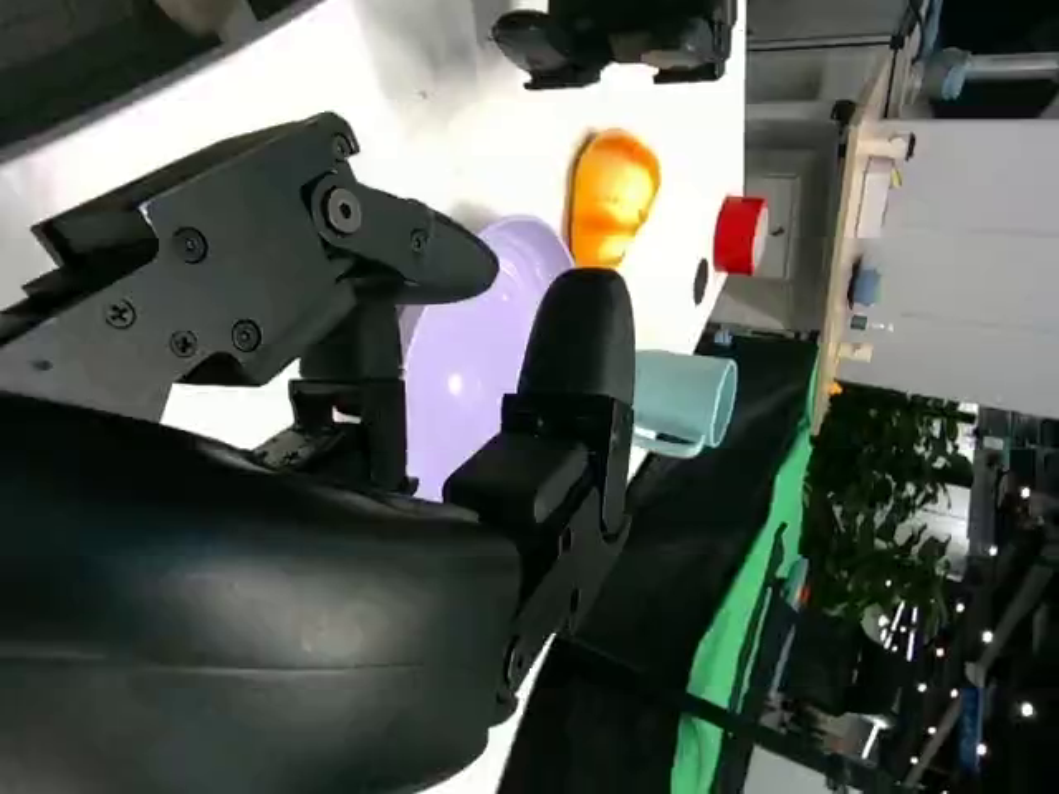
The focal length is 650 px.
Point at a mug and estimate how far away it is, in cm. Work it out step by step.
Position in the image: (685, 392)
Edge pixels: (682, 457), (687, 356)
Apparent span = sqrt((687 - 682)^2 + (457 - 356)^2) = 101 px
Physical span ≈ 9.0 cm
Depth = focal length * physical span / apparent span = 650 * 9.0 / 101 = 57.9 cm
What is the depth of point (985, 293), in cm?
201.4
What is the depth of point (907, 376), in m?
2.311
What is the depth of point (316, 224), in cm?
8.3
